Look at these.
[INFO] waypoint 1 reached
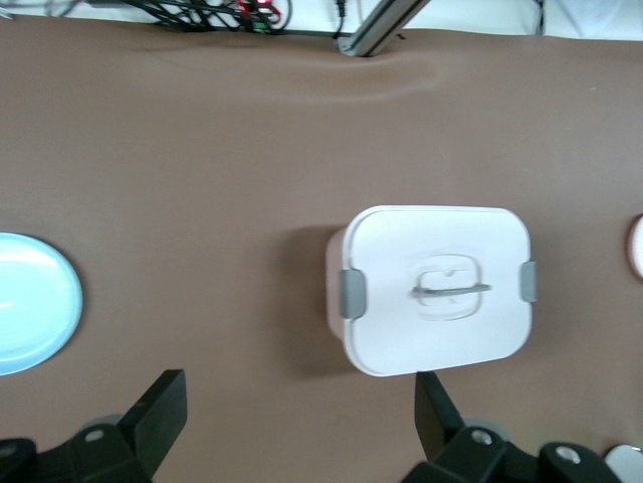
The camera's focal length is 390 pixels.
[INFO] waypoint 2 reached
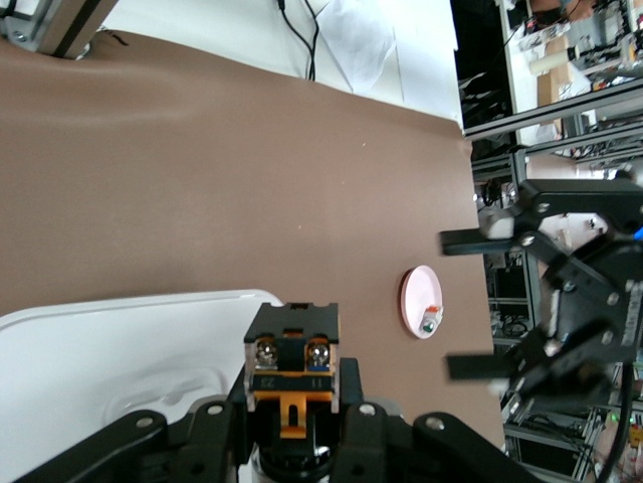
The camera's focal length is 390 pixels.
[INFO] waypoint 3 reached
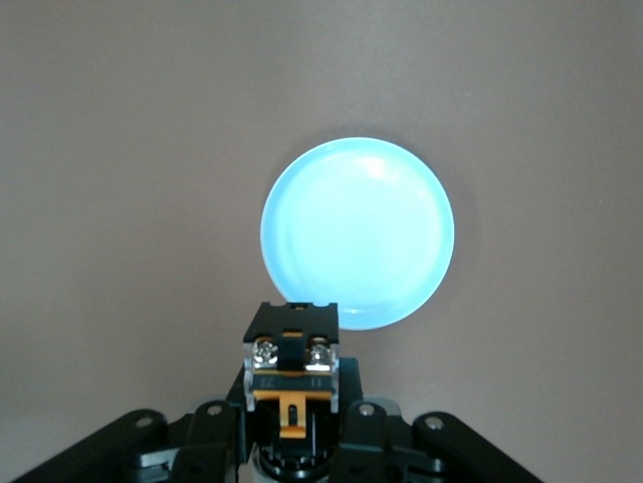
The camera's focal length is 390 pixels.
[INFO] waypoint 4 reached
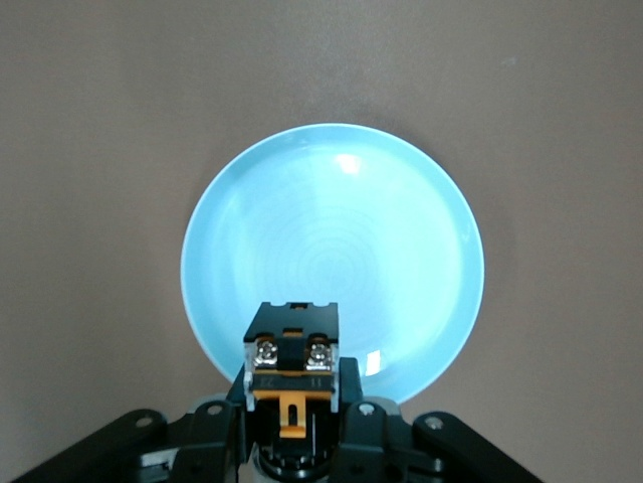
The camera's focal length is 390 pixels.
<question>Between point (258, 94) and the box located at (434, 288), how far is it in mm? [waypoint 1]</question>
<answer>415 millimeters.</answer>
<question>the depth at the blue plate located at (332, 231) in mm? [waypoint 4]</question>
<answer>250 millimeters.</answer>
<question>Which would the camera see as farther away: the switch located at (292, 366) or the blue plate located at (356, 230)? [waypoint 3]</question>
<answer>The blue plate.</answer>
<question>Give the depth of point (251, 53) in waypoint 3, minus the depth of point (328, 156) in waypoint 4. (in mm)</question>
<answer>140 millimeters.</answer>
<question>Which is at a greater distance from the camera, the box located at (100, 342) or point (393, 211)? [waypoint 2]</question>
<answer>Point (393, 211).</answer>
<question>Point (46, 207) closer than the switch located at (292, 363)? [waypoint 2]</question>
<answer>No.</answer>
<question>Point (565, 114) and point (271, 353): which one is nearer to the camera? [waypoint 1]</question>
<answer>Point (271, 353).</answer>
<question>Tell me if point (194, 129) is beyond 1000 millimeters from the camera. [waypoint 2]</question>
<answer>No.</answer>
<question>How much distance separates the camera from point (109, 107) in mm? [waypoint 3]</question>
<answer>398 millimeters.</answer>
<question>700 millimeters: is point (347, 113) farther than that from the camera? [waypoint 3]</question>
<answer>No.</answer>
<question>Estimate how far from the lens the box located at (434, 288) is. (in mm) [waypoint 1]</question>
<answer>564 millimeters.</answer>
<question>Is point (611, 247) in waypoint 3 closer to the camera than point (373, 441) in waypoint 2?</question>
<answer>No.</answer>
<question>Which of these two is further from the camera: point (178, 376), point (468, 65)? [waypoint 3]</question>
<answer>Point (178, 376).</answer>
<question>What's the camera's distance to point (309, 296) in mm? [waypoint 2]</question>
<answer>717 millimeters.</answer>
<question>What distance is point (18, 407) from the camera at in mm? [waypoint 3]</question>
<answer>450 millimeters.</answer>
